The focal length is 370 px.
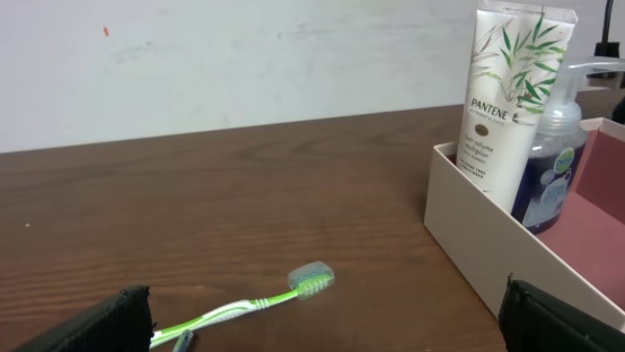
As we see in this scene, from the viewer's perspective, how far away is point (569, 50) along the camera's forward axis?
623 mm

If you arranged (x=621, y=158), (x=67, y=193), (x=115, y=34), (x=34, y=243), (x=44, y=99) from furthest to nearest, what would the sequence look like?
(x=44, y=99)
(x=115, y=34)
(x=67, y=193)
(x=34, y=243)
(x=621, y=158)

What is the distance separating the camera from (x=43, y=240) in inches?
15.63

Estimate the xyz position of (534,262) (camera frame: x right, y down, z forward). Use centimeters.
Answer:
(14.0, 5.5, 22.8)

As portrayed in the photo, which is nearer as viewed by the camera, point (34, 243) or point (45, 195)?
point (34, 243)

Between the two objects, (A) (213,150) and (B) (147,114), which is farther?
(B) (147,114)

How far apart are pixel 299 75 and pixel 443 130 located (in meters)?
0.25

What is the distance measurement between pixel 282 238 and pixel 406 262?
125 millimetres

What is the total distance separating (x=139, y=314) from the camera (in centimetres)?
9.0

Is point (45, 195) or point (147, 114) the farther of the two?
point (147, 114)

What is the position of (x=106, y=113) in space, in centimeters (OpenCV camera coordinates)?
(-32.5, -9.9, 57.9)

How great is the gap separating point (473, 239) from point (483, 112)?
10.2cm

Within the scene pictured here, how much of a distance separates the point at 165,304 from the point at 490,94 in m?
0.31

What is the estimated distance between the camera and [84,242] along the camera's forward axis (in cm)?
39.1

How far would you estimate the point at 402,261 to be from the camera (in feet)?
1.12

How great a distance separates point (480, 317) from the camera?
0.934ft

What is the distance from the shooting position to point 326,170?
0.49 m

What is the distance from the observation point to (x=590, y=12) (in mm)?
593

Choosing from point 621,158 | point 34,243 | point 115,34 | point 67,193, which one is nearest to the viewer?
point 621,158

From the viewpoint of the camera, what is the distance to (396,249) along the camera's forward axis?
0.36 meters

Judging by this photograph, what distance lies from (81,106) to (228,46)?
0.25m

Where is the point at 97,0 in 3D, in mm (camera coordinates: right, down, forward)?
(-293, -239, 498)

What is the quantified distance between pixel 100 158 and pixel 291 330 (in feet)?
1.40
